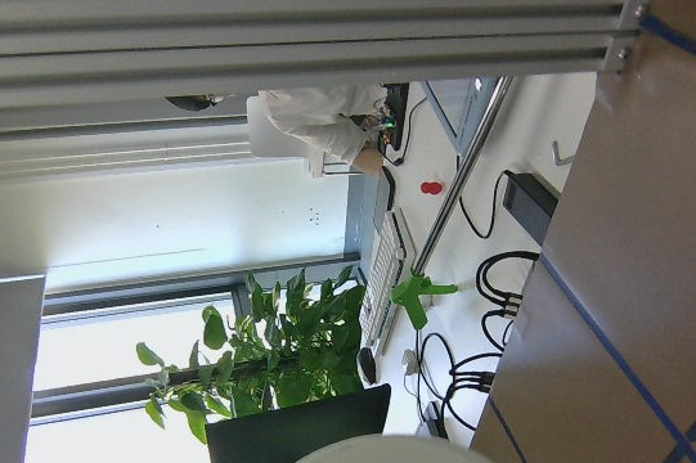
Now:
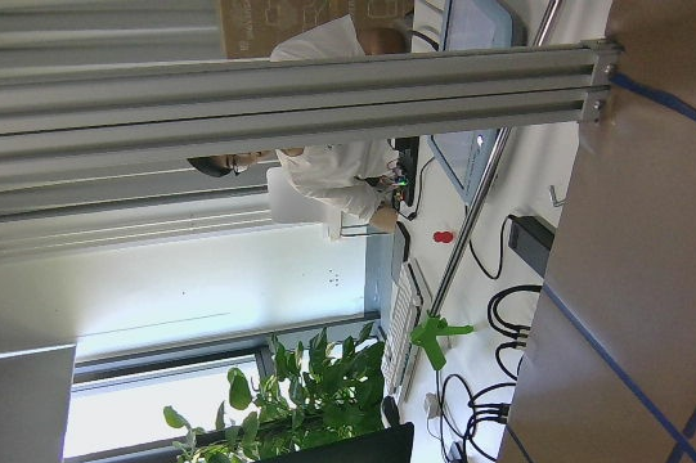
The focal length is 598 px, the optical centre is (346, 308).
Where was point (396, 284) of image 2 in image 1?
[379, 234]
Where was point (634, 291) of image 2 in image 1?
[646, 273]
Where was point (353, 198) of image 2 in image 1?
[336, 138]
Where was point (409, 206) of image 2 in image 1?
[396, 150]
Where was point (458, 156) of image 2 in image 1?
[453, 100]
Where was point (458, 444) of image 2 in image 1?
[435, 404]
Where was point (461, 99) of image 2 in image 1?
[466, 39]
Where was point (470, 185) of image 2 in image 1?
[464, 134]
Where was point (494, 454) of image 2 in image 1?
[474, 423]
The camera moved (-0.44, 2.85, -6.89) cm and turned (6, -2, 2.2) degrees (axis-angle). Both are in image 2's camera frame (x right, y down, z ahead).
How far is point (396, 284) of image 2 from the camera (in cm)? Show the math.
Match in image 1: (379, 234)
Lens distortion: small
Without the rotation = (379, 234) rotated by (-6, 2, -2.2) degrees = (398, 295)
Parallax in y = 295 - 284 = 11 px
Pixels from centre = 295 - 308 = -13 px
Depth = (focal length * move down - pixels from centre * move ahead) / parallax = (598 * 2.85 - (-13) * (-6.89)) / 11 = (1704.3 - 89.57) / 11 = 1614.73 / 11 = 146.8 cm
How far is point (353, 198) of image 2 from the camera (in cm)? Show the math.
Match in image 1: (336, 138)
Lens distortion: small
Without the rotation = (336, 138) rotated by (-6, 2, -2.2) degrees = (352, 204)
Parallax in y = 204 - 198 = 6 px, too small to triangulate
Depth ≈ 174.0 cm
